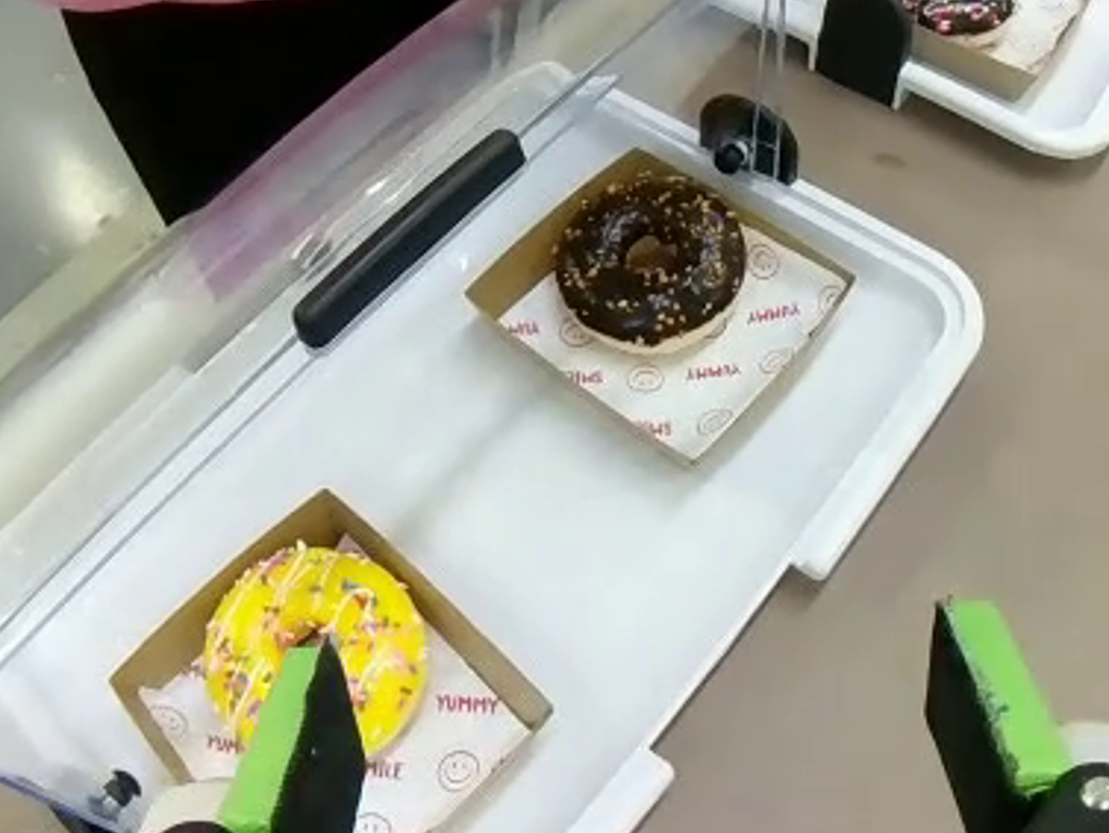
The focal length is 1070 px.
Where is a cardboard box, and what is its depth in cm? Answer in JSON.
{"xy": [680, 401], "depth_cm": 50.1}
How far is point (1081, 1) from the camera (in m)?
0.654
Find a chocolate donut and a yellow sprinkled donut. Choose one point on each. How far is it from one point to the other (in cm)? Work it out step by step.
Chocolate donut: pixel (648, 260), depth ≈ 51.5 cm
Yellow sprinkled donut: pixel (307, 593), depth ≈ 41.6 cm
Offset in the image plane ≈ 20.1 cm
Depth offset = 51.5 - 41.6 = 9.9 cm
Total distance = √(offset in the image plane² + depth offset²) = √(20.1² + 9.9²) = 22.4 cm
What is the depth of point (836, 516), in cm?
44.2
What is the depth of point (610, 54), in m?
0.377
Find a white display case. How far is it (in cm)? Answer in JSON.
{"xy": [177, 422], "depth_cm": 29.6}
